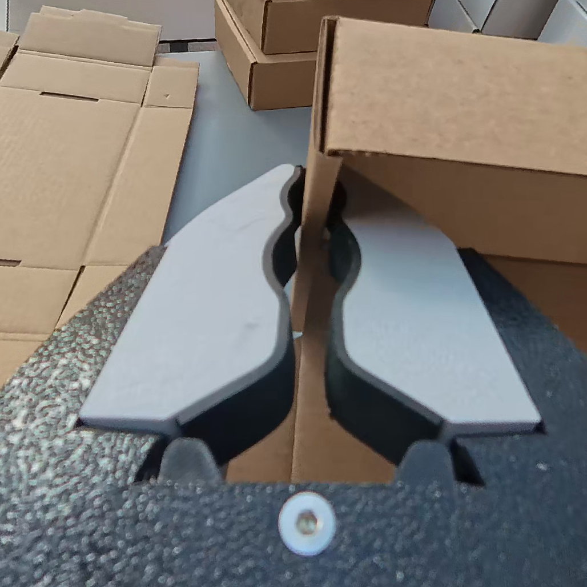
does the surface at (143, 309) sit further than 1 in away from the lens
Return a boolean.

True

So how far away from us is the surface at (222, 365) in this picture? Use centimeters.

7.4

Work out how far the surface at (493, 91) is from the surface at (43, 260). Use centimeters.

24.5

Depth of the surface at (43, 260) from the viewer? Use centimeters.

25.5

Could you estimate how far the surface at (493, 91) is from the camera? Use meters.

0.084

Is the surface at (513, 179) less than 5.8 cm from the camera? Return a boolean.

False

